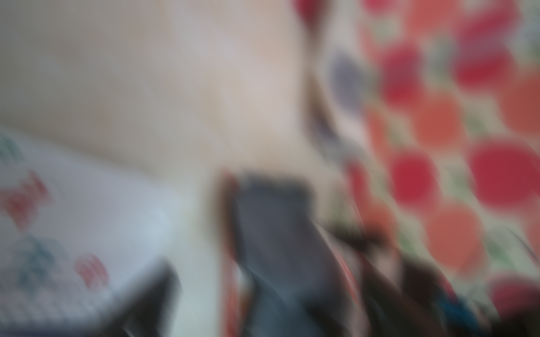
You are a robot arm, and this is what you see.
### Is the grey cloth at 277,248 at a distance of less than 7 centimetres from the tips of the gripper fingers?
No.

